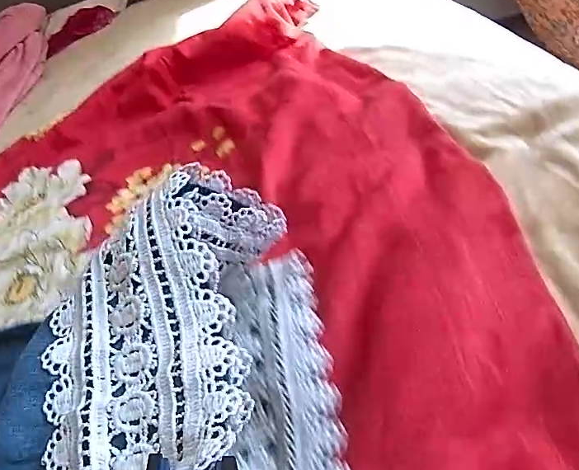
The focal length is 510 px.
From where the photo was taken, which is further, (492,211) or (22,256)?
(22,256)

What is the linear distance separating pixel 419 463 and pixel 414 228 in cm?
11.5

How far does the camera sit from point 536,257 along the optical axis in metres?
0.230

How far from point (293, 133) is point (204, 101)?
0.162 meters

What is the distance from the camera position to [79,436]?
0.135 meters

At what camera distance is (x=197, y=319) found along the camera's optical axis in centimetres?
16.0

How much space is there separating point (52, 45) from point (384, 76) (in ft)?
5.291

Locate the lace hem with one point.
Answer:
(146, 341)

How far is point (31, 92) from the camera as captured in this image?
1.189 meters

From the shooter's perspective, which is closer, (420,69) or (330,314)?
(330,314)

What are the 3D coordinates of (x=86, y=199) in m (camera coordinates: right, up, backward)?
(-0.184, 0.038, -0.440)

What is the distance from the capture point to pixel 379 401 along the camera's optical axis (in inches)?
7.16

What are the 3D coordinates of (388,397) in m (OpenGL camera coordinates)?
(0.039, -0.059, -0.182)

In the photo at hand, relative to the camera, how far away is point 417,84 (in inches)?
15.03

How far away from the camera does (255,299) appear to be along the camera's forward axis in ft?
0.688

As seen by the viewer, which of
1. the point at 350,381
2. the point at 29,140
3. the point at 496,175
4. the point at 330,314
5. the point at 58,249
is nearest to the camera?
the point at 350,381

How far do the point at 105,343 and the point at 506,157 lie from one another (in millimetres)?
250

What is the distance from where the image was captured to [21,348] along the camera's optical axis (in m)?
0.278
